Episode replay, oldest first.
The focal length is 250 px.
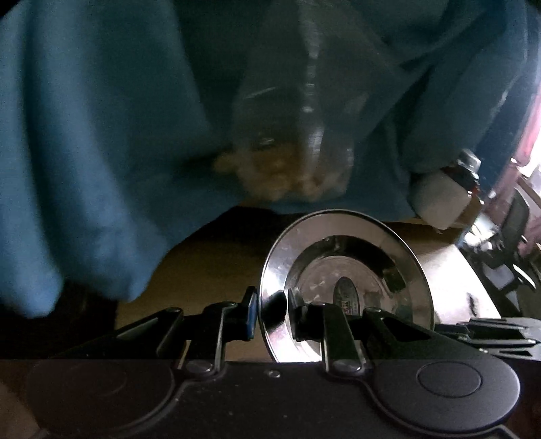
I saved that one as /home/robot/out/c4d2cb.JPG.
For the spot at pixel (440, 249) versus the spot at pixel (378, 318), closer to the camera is the spot at pixel (378, 318).
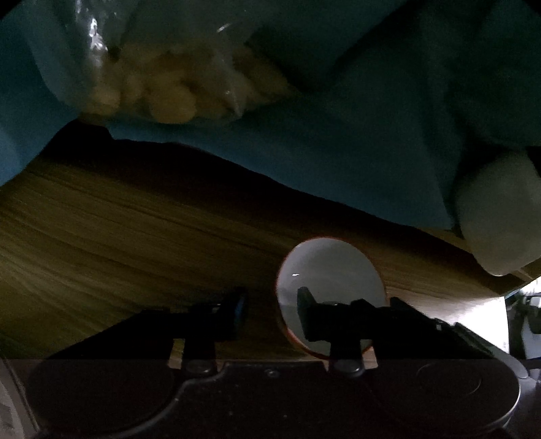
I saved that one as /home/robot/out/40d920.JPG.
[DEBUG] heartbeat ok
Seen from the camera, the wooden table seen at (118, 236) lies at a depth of 16.3 cm.
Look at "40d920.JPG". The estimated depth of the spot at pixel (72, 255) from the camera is 14.4 cm.
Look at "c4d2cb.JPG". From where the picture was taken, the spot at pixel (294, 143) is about 24.0 cm away.
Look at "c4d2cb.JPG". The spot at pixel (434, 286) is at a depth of 41.1 cm.
